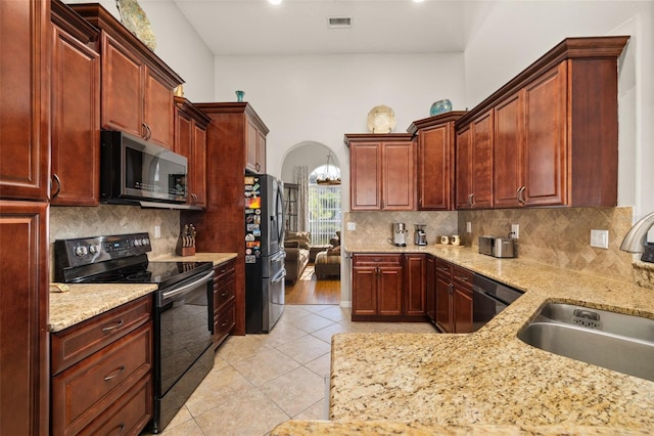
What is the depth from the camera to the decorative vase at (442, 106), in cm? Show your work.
Edges: (429, 110), (452, 104)
Actual span across the view ≈ 31.2 cm
Apparent span = √((452 − 429)² + (110 − 104)²) = 24 px
Focal length ≈ 280 px
Depth = focal length × actual span ÷ apparent span = 280 × 31.2 ÷ 24 = 364.0 cm
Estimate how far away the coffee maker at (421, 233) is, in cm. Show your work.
Edges: (420, 224), (420, 246)
Actual span across the view ≈ 29.5 cm
Apparent span = 246 − 224 = 22 px
Depth = focal length × actual span ÷ apparent span = 280 × 29.5 ÷ 22 = 375.5 cm
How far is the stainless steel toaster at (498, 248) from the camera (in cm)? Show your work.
Edges: (478, 246), (517, 248)
Actual span across the view ≈ 37.2 cm
Apparent span = √((517 − 478)² + (248 − 246)²) = 39 px
Depth = focal length × actual span ÷ apparent span = 280 × 37.2 ÷ 39 = 267.1 cm
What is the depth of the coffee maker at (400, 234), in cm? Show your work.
Edges: (399, 222), (399, 246)
Actual span across the view ≈ 32.3 cm
Apparent span = 246 − 222 = 24 px
Depth = focal length × actual span ÷ apparent span = 280 × 32.3 ÷ 24 = 376.8 cm
